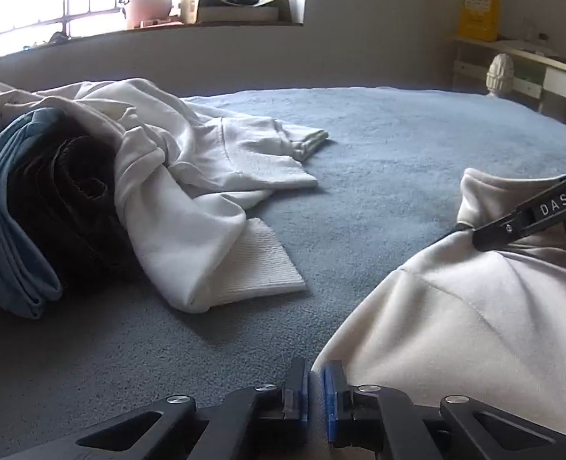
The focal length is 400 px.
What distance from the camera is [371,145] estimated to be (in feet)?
1.40

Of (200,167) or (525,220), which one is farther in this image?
(200,167)

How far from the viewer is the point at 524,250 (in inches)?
8.34

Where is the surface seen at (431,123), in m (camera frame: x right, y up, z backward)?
(0.212, 0.160, -0.543)

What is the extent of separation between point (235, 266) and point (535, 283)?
160 mm

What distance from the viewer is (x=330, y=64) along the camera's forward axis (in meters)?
1.43

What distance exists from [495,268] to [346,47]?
1437 mm

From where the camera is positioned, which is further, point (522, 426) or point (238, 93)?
point (238, 93)

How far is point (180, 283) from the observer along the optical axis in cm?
18.1

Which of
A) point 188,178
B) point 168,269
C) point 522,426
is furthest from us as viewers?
point 188,178

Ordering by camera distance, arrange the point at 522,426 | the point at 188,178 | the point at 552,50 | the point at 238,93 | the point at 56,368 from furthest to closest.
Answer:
1. the point at 552,50
2. the point at 238,93
3. the point at 188,178
4. the point at 56,368
5. the point at 522,426

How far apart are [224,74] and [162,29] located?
0.894ft

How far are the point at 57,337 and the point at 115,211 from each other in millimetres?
78

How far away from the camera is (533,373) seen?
0.13 metres

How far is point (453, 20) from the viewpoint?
1.50m

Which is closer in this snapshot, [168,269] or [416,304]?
[416,304]

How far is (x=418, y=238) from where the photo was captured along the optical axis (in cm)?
24.8

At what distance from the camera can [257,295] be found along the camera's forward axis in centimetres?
19.2

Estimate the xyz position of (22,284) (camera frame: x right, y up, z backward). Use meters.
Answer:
(-0.128, -0.022, -0.164)

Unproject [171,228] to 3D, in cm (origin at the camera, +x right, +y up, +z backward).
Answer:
(-6.0, 0.2, -20.8)

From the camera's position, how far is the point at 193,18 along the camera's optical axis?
128.7 cm

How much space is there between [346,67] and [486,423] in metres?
1.55

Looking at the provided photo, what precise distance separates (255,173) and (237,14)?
128.0 cm
